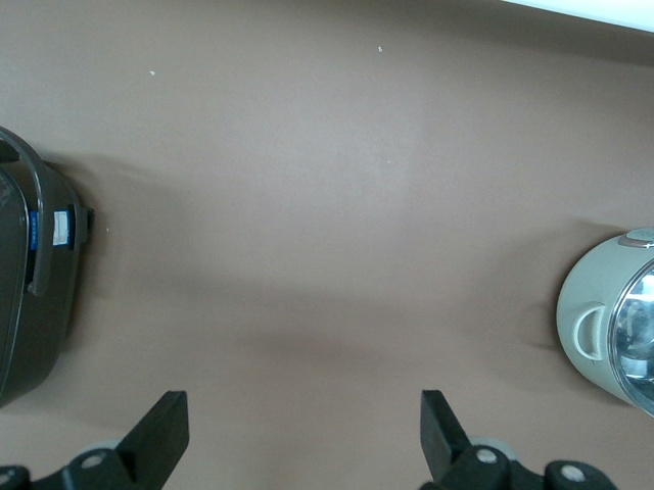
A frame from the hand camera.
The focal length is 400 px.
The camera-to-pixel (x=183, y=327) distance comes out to 61.9 centimeters.
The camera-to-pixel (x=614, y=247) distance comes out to 54.7 centimeters.
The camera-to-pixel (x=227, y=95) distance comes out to 58.6 centimeters.
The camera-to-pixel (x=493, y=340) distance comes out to 62.0 centimeters.
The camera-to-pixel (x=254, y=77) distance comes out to 58.3 centimeters.
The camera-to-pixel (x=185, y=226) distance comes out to 60.5 centimeters.
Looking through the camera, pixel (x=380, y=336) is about 62.0 centimeters away.
